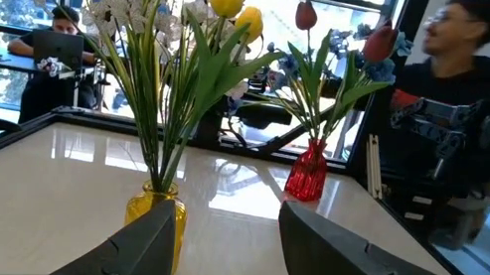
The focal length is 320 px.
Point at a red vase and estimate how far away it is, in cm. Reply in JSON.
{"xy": [308, 171], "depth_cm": 60.3}
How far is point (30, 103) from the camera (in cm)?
227.6
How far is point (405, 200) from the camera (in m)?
0.82
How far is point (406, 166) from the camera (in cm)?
85.8
